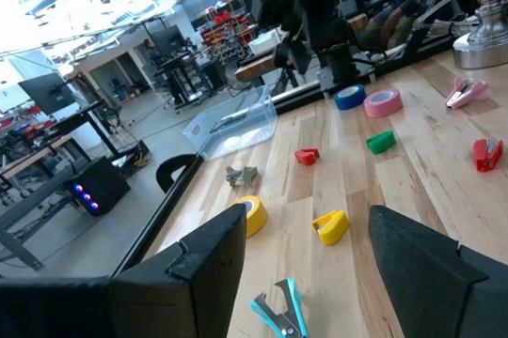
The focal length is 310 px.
Work out how far the gripper fingertips are from the small metal-clawed stapler remover seen at (286,323). Give it in centimetres. Round it.
Measured at the fingertips, my distance to the small metal-clawed stapler remover seen at (286,323) is 18 centimetres.
